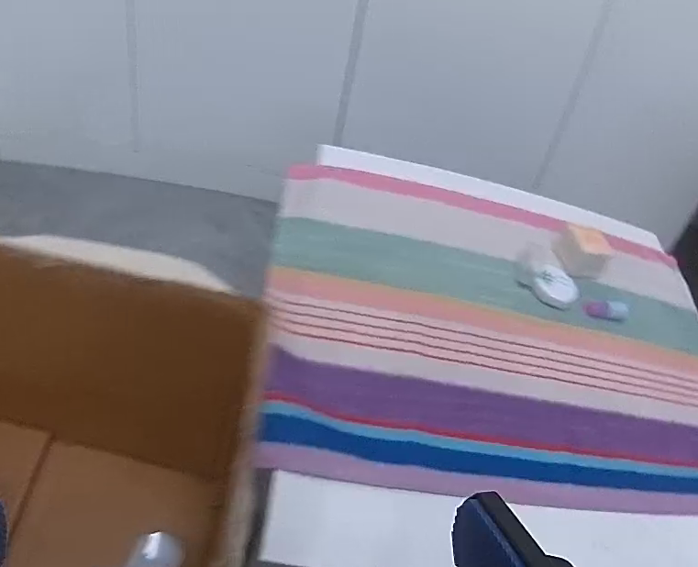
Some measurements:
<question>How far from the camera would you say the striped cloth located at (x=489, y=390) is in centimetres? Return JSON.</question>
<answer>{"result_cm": 51.5}</answer>
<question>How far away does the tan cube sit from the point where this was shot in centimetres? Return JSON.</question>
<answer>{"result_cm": 64.2}</answer>
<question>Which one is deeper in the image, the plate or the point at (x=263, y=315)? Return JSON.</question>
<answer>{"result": null}</answer>
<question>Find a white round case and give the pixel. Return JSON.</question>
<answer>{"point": [553, 284]}</answer>
